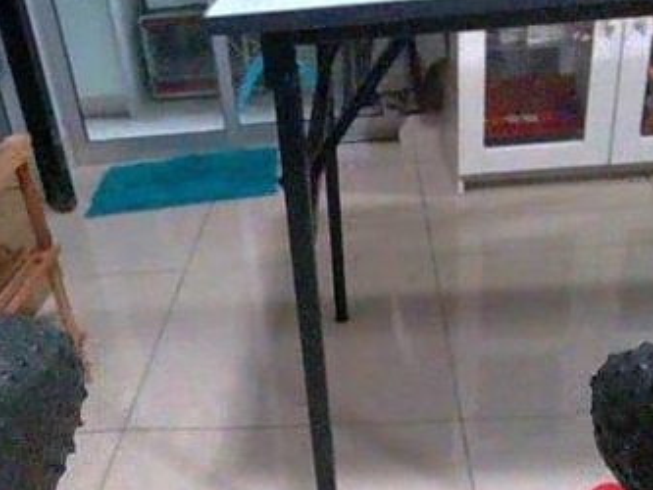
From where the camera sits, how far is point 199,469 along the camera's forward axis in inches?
47.04

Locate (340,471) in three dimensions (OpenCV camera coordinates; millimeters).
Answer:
(20, 344, 1176)

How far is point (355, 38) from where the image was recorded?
2.315 feet

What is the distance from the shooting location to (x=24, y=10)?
6.267 ft

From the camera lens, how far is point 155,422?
1298 mm

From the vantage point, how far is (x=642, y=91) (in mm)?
1780

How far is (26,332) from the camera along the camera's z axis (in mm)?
88

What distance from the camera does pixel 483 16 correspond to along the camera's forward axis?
68.2 cm

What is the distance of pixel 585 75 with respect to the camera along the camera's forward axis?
5.896ft

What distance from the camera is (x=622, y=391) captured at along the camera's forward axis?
9.3 cm

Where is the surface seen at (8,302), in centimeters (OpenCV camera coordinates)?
(-49.0, 8.9, 118.6)

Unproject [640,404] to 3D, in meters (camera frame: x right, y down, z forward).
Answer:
(0.035, 0.018, 0.089)
